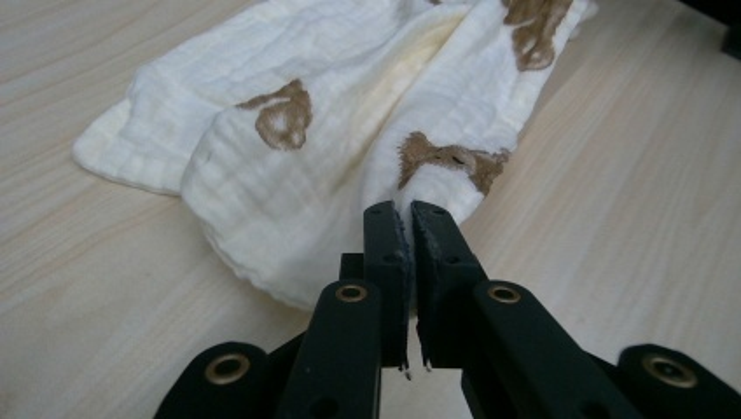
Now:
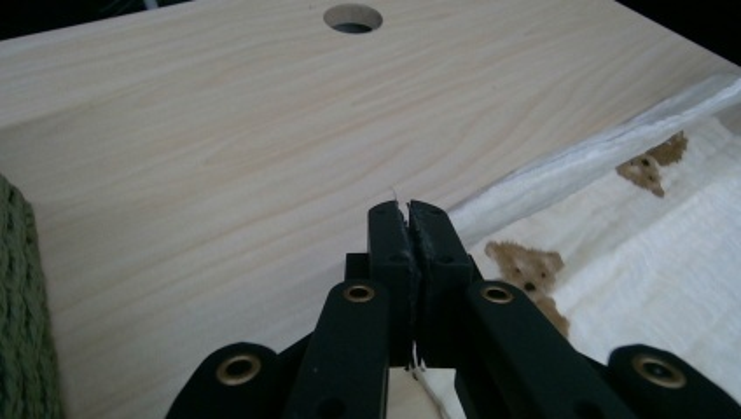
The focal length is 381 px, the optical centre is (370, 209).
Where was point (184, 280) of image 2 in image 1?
out of view
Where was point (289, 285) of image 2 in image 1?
[18, 147]
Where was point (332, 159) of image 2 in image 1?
[69, 25]
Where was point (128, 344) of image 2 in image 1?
out of view
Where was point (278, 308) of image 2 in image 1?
[6, 168]
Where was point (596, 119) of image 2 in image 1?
out of view
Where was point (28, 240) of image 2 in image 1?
out of view
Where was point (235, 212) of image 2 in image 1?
out of view
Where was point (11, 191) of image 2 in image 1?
out of view
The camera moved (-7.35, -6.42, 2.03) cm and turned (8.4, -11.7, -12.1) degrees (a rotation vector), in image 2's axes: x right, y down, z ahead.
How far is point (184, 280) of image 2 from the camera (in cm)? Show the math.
In image 1: out of view, so can't triangulate
Estimated depth ≈ 17.5 cm
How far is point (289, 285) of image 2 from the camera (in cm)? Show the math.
In image 1: (18, 147)
Lens distortion: small
With the camera's turn undone = (18, 147) rotated by (-8.4, 11.7, 12.1) degrees = (157, 154)
Parallax in x = 157 − 289 = -132 px
Pixels from centre = 157 − 370 = -213 px
Depth = (focal length × move right − pixels from centre × move ahead) ÷ parallax = (381 × (-7.35) − (-213) × 2.03) ÷ (-132) = (-2800.35 − (-432.39)) ÷ (-132) = -2367.96 ÷ (-132) = 17.9 cm
